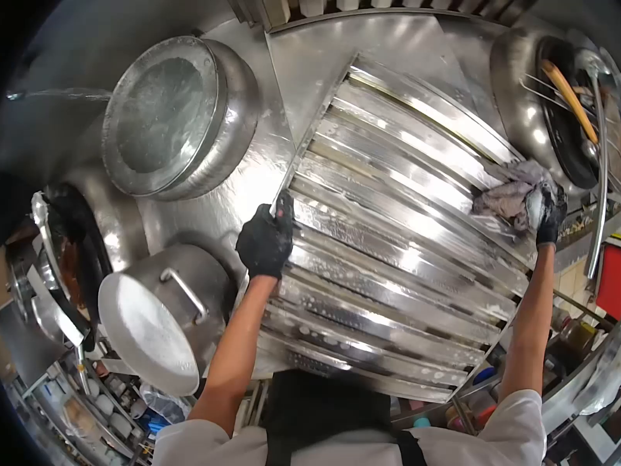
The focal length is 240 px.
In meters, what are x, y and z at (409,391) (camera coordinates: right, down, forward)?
(0.243, 0.412, 0.478)

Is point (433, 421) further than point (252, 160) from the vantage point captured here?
Yes

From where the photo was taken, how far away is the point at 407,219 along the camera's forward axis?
1.334 feet

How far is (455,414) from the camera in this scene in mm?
761

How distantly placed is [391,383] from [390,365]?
65 mm

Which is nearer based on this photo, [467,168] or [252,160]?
[467,168]

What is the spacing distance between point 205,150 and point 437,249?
18.17 inches

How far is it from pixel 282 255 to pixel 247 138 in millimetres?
252

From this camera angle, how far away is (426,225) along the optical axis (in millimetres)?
405

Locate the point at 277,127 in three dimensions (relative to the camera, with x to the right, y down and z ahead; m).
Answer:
(-0.073, -0.221, 0.462)

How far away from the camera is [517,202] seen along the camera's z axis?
33.3cm

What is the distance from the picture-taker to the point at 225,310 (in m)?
0.48

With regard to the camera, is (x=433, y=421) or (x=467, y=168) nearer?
(x=467, y=168)

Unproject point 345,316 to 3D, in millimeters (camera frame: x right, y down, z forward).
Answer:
(66, 164, 444)

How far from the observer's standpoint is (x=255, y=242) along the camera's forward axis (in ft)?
1.27

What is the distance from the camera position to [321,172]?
40.0cm

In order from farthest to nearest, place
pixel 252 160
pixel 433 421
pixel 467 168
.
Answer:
1. pixel 433 421
2. pixel 252 160
3. pixel 467 168

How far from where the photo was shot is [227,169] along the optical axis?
1.500 feet

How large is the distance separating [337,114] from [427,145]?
0.560 feet

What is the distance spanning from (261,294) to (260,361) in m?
0.27

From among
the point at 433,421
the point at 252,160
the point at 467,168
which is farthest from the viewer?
the point at 433,421

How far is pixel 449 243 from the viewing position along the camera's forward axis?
15.98 inches

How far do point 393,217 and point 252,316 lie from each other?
29.5 cm
